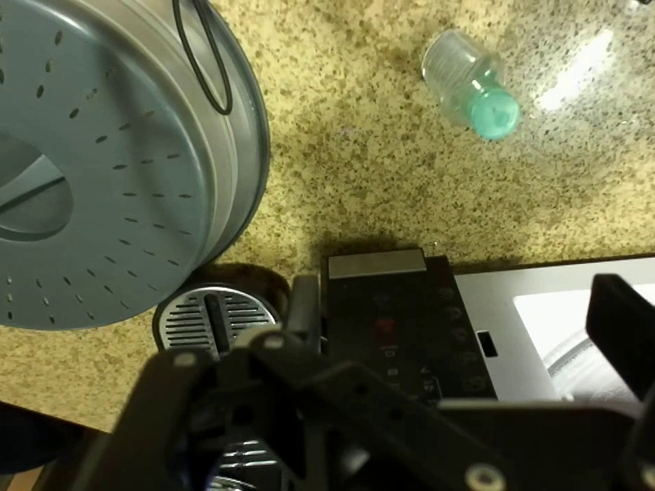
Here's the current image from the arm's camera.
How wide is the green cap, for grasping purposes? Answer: about 0.025 meters
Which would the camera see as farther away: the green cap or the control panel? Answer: the control panel
